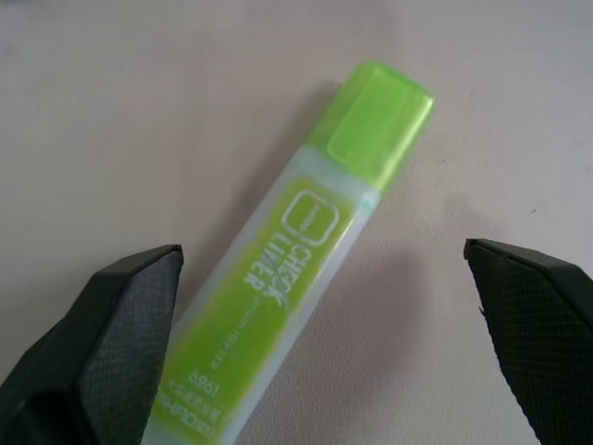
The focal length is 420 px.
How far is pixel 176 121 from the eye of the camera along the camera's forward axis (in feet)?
0.383

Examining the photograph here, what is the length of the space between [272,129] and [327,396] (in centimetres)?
7.2

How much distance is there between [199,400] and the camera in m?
0.087

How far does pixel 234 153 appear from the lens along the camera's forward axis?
0.116 metres

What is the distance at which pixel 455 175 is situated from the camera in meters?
0.122

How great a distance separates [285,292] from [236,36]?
0.262 ft

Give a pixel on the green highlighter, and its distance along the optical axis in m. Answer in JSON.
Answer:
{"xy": [289, 272], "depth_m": 0.095}

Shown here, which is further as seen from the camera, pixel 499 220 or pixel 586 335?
pixel 499 220

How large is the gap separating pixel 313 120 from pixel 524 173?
0.214 ft

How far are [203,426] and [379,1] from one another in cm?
13.1

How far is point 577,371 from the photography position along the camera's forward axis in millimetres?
64

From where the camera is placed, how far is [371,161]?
0.103 m

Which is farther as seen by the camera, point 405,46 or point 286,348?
point 405,46

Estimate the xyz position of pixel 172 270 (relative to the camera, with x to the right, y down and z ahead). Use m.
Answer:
(-0.025, 0.010, 0.085)

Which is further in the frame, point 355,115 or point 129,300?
point 355,115

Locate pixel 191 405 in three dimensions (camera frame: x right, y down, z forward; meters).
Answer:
(-0.022, 0.038, 0.086)

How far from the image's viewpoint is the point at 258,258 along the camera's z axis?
0.095 m

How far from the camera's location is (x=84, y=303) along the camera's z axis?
0.067 metres
